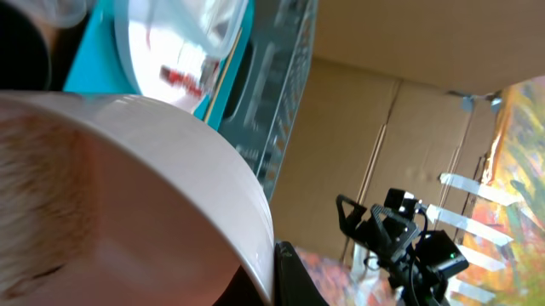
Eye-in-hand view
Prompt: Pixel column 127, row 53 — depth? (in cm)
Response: Approx. 20.8 cm

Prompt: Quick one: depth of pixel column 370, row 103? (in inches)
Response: Approx. 44.9 in

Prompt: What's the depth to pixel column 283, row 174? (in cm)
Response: Approx. 115.5 cm

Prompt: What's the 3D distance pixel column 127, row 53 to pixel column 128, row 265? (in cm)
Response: Approx. 15.9 cm

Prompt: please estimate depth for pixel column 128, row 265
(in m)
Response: Approx. 0.124 m

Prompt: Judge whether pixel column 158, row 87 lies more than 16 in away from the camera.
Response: Nope

